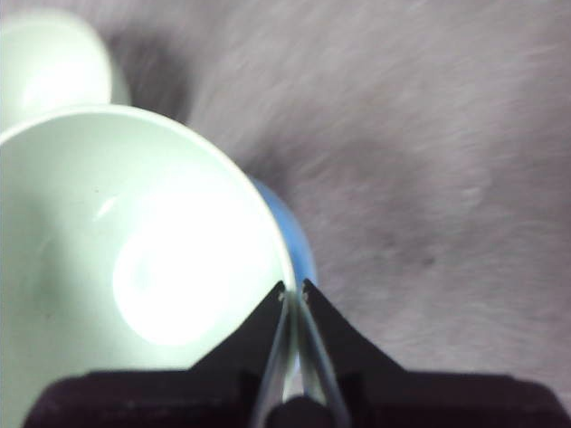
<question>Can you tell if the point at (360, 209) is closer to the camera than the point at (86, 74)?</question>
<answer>Yes</answer>
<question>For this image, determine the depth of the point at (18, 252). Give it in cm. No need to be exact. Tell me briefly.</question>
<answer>Around 17 cm.</answer>
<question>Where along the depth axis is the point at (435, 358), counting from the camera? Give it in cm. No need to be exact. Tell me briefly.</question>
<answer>Estimated at 23 cm.</answer>
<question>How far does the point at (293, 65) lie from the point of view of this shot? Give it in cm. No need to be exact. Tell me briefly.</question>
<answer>The camera is 28 cm from the point at (293, 65).</answer>
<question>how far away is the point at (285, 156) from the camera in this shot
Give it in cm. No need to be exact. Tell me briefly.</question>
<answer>I'd estimate 27 cm.</answer>
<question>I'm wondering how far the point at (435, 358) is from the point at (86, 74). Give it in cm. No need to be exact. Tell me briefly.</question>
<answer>About 29 cm.</answer>
